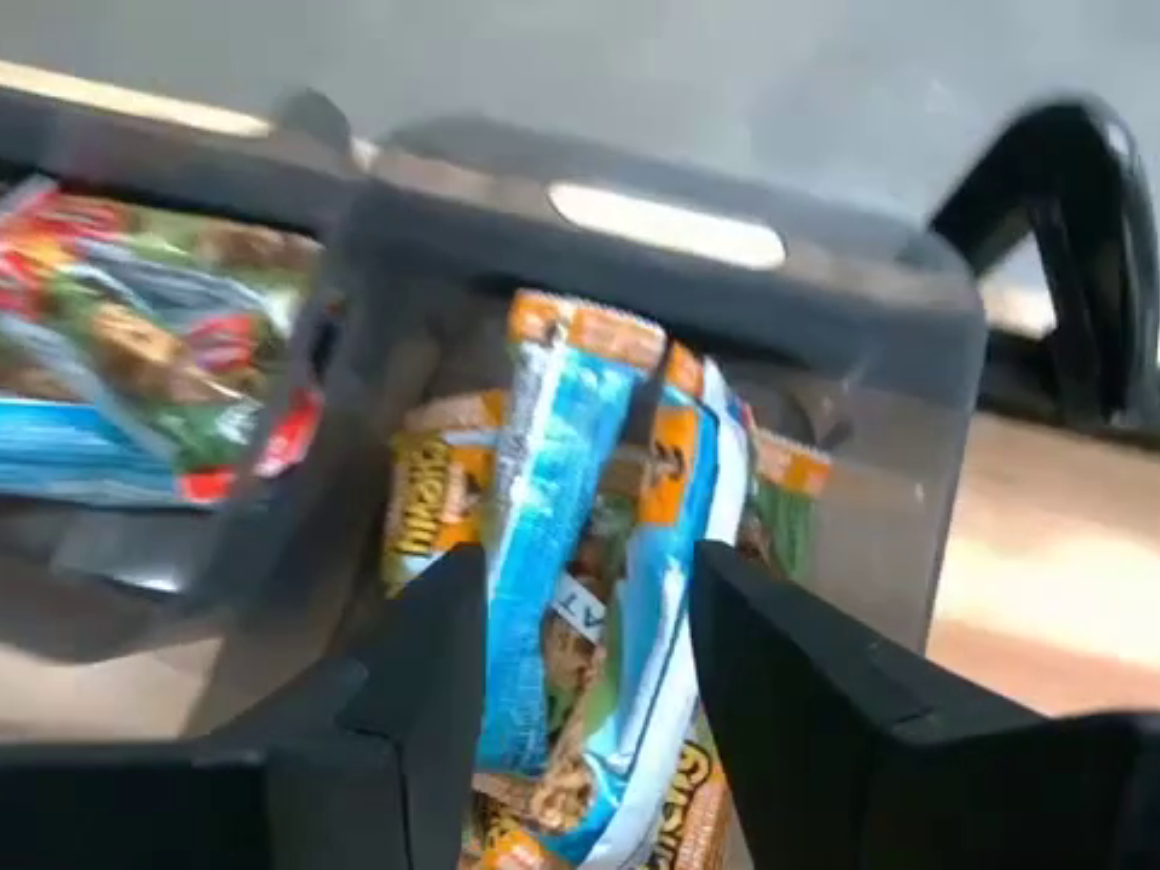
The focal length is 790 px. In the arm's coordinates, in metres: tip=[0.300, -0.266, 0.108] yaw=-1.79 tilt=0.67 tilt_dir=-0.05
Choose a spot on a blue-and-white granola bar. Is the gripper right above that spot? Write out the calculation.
Blue-and-white granola bar: pixel (578, 518)
Where the gripper would land: (598, 617)
Offset right in the picture ≈ -0.003 m
Offset up in the picture ≈ 0.021 m
Picture right, in the arm's axes = (cos(yaw), sin(yaw)) = (cos(-1.79), sin(-1.79)) = (-0.217, -0.976)
Picture up, in the arm's axes = (-sin(yaw), cos(yaw)) = (0.976, -0.217)
Move = offset right * picture right + offset up * picture up = -0.003 * (-0.217, -0.976) + 0.021 * (0.976, -0.217) = (0.021, -0.002) m
New position = tip + move = (0.300, -0.266) + (0.021, -0.002) = (0.321, -0.268) m
Distance to move = sqrt(0.021^2 + (-0.002)^2) = 0.021 m
Lined up (within 0.02 m)? 0.021 >= 0.02, so no
